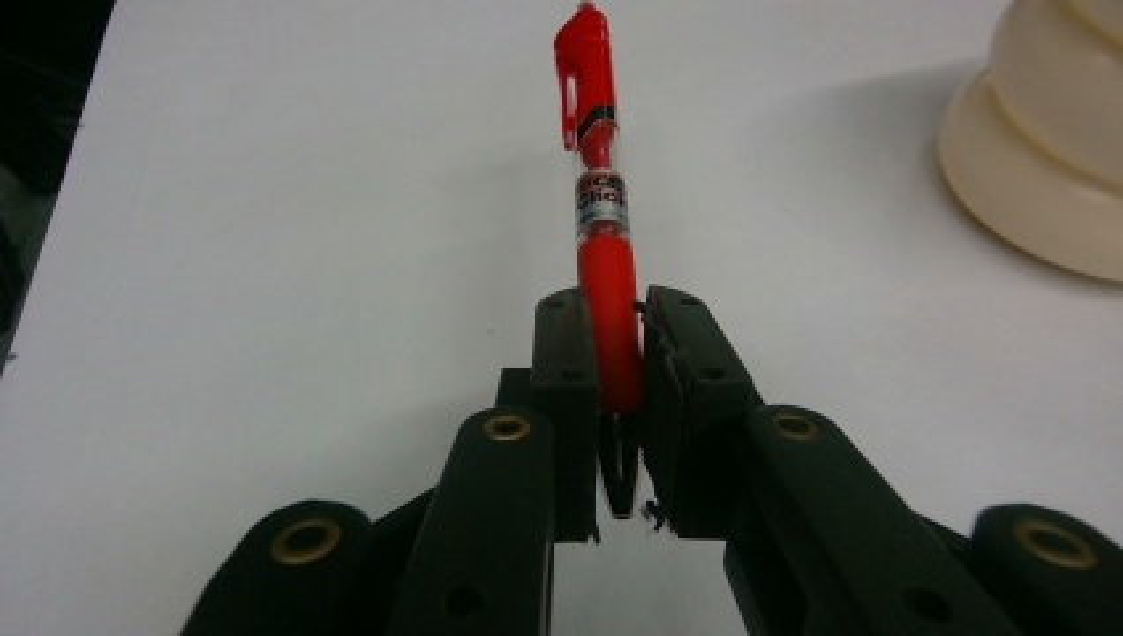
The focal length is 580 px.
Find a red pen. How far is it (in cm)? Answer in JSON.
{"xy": [584, 49], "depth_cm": 15.3}
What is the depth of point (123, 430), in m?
0.168
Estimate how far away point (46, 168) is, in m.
1.167
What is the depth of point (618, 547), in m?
0.145
